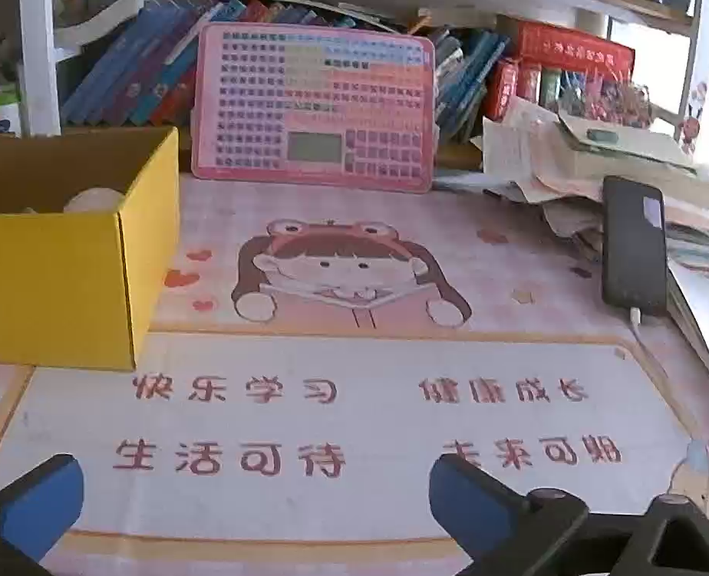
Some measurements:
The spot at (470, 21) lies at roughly 82.8cm from the camera.
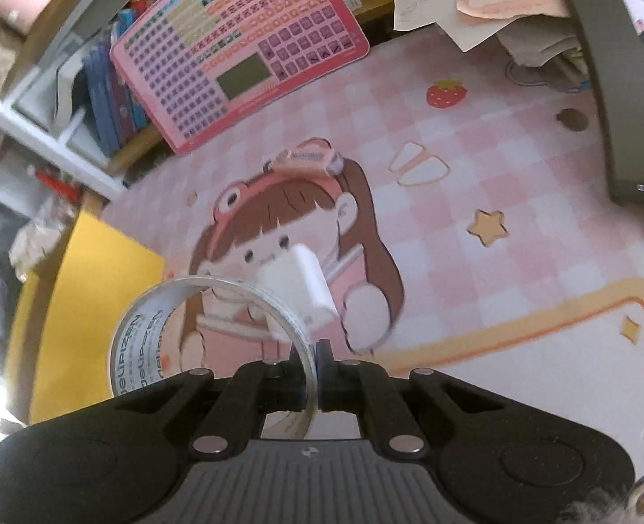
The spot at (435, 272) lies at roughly 19.7cm from the camera.
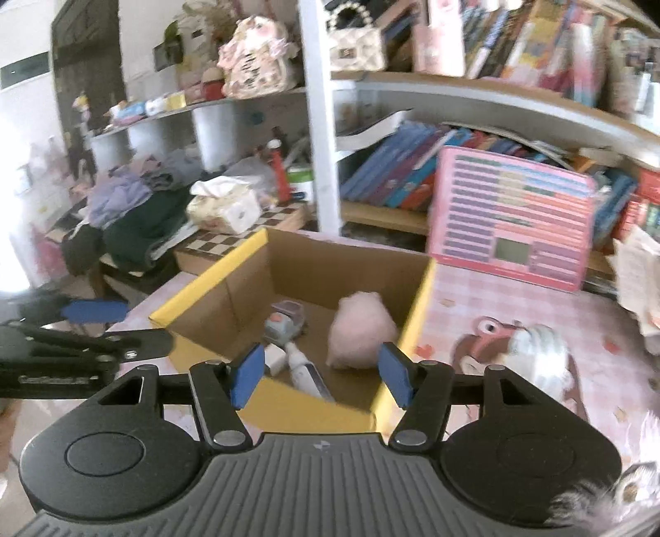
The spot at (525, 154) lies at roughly 44.6cm from the camera.
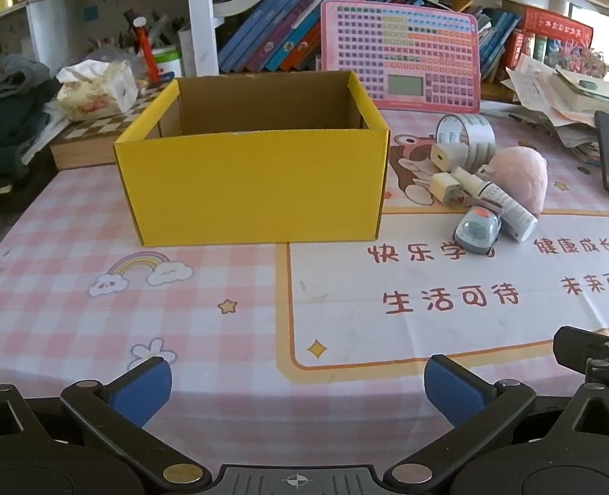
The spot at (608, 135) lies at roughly 49.3cm from the camera.
